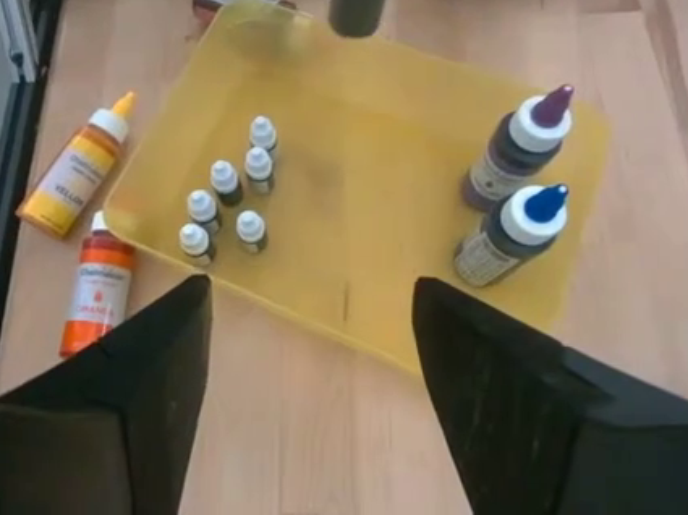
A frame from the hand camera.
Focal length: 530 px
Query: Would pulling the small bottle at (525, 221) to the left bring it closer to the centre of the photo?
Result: yes
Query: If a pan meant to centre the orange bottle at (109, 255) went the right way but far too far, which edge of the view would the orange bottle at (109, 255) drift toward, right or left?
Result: right
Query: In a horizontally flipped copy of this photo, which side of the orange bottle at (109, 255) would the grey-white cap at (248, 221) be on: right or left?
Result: left
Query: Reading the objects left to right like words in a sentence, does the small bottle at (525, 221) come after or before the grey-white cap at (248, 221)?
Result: after
